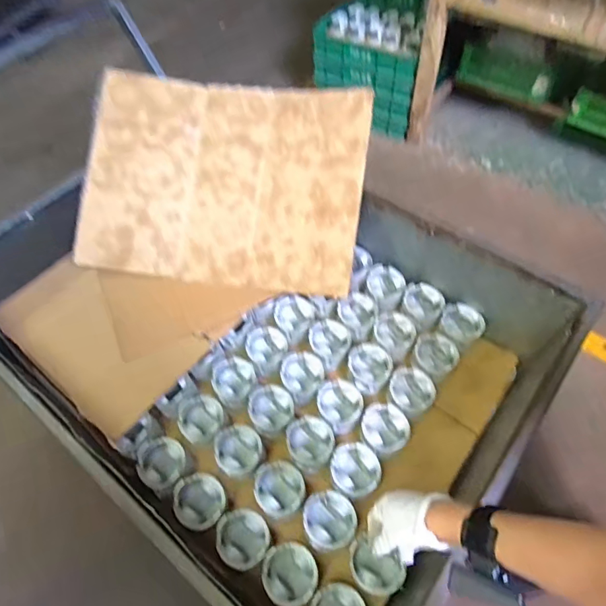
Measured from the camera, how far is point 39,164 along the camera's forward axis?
234.2 centimetres

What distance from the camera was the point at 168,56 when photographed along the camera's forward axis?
75.42 inches

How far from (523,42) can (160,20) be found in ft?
4.954

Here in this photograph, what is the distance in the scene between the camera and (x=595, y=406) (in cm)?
135.0

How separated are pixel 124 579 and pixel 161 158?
1074 mm

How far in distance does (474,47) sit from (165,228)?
5.261ft

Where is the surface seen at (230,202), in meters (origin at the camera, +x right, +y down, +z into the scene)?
(-0.171, -0.238, 1.049)

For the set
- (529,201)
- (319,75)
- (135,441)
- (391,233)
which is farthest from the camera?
(319,75)

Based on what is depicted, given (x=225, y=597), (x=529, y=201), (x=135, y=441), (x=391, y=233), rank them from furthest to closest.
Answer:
(x=529, y=201) → (x=391, y=233) → (x=135, y=441) → (x=225, y=597)

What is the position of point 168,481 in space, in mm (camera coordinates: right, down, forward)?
(-257, 342, 850)

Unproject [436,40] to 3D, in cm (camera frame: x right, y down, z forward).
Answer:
(49.1, -96.9, 164.1)

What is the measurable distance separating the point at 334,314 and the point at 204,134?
53.3 cm

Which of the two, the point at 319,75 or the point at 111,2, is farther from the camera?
the point at 319,75

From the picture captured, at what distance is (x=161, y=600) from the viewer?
3.848 ft

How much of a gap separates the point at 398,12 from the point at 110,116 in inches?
54.30

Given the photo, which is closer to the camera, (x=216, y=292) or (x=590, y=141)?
(x=216, y=292)

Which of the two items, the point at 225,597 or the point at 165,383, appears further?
the point at 165,383

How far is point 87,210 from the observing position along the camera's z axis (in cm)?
103.0

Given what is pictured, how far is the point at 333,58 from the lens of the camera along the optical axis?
1.906 metres

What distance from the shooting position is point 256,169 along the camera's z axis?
1041 millimetres

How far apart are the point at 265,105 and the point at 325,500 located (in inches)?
34.29

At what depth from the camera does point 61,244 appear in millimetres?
1043

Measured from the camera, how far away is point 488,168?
1.913m
